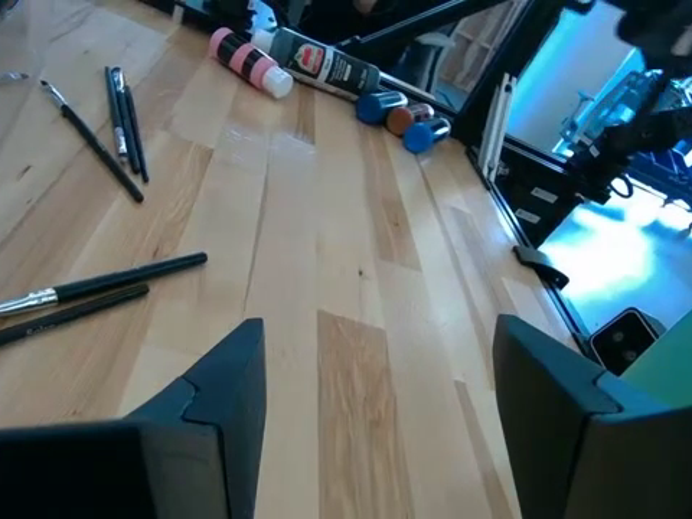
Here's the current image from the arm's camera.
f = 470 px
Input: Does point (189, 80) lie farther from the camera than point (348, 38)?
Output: No.
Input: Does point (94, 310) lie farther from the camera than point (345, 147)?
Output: No.
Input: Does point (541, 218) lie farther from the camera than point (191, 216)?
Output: Yes.
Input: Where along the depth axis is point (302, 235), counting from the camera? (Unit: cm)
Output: 33.1 cm.
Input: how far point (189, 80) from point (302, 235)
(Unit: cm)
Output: 23.1 cm.
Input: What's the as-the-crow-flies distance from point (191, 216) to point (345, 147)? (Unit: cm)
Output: 23.5 cm.
